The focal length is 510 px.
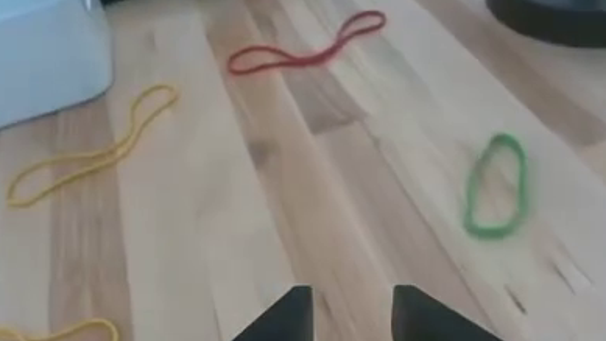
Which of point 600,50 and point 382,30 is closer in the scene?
point 600,50

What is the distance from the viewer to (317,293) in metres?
0.253

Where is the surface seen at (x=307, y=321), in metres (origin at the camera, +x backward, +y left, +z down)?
(-0.089, -0.001, 0.027)

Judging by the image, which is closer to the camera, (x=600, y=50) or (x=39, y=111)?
(x=600, y=50)

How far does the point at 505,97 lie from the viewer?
334 millimetres

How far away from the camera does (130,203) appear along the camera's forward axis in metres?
0.321

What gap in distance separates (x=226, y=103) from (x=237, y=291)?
16.5 cm

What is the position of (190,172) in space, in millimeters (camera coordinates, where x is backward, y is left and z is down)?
(-332, 73, 2)

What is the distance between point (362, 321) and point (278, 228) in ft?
0.251

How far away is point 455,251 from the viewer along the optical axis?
257 mm

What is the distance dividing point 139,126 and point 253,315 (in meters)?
0.190

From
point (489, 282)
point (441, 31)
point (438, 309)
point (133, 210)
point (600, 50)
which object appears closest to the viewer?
point (438, 309)

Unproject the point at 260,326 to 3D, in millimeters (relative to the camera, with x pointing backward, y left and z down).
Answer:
(-81, 7, 26)

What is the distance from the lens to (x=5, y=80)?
0.378 metres

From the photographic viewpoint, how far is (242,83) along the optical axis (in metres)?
0.394

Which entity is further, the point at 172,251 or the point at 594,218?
the point at 172,251

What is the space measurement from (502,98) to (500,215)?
99 millimetres

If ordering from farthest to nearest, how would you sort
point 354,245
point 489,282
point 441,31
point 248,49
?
point 248,49 → point 441,31 → point 354,245 → point 489,282

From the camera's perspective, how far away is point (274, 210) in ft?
0.974

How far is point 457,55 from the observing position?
0.376m

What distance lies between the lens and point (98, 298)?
0.272m

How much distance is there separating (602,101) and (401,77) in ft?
0.423

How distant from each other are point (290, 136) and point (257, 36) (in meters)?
0.135
